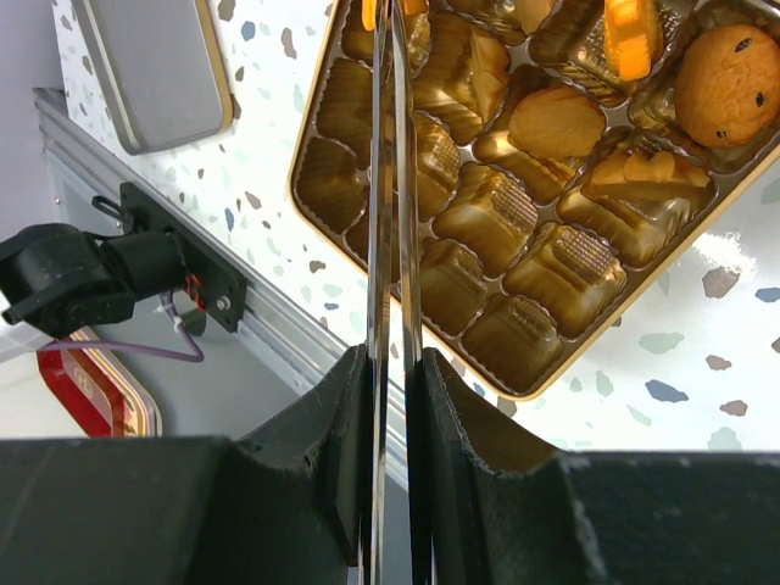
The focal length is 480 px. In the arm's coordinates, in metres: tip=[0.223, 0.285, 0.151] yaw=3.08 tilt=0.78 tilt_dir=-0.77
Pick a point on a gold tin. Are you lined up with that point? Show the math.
Gold tin: pixel (531, 262)
Where the gripper would land if lowered straight down: (531, 268)
Gap right in the picture ≈ -0.003 m
Gap up in the picture ≈ 0.000 m
Picture right, in the arm's axes = (cos(yaw), sin(yaw)) = (cos(3.08), sin(3.08)) = (-0.998, 0.062)
Picture up, in the arm's axes = (-sin(yaw), cos(yaw)) = (-0.062, -0.998)
Move = gap right · picture right + gap up · picture up = -0.003 · (-0.998, 0.062) + 0.000 · (-0.062, -0.998) = (0.003, 0.000) m
Goal = tip + move = (0.223, 0.285) + (0.003, 0.000) = (0.226, 0.285) m
Length of the move = √(0.003² + 0.000²) = 0.003 m
Lined up (within 0.02 m)? 0.003 < 0.02, so yes
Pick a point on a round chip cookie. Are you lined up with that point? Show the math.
Round chip cookie: pixel (726, 88)
Where the gripper would land if lowered straight down: (531, 268)
Gap right in the picture ≈ 0.062 m
Gap up in the picture ≈ 0.078 m
Picture right, in the arm's axes = (cos(yaw), sin(yaw)) = (cos(3.08), sin(3.08)) = (-0.998, 0.062)
Picture up, in the arm's axes = (-sin(yaw), cos(yaw)) = (-0.062, -0.998)
Move = gap right · picture right + gap up · picture up = 0.062 · (-0.998, 0.062) + 0.078 · (-0.062, -0.998) = (-0.067, -0.074) m
Goal = tip + move = (0.223, 0.285) + (-0.067, -0.074) = (0.156, 0.211) m
Length of the move = √((-0.067)² + (-0.074)²) = 0.100 m
Lined up (within 0.02 m)? 0.100 ≥ 0.02, so no
